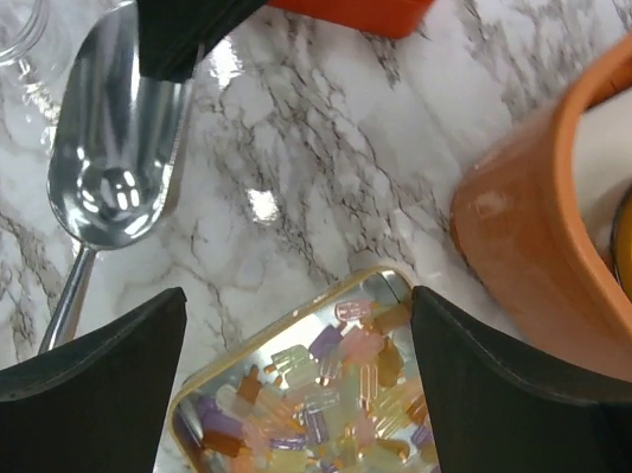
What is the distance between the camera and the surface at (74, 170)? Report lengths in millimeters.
204

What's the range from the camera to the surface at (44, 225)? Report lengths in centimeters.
33.3

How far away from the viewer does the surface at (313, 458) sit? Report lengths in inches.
13.1

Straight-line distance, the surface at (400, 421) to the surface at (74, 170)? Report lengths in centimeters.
28.1

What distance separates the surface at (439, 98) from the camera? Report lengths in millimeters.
395

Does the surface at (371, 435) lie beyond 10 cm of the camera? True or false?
true

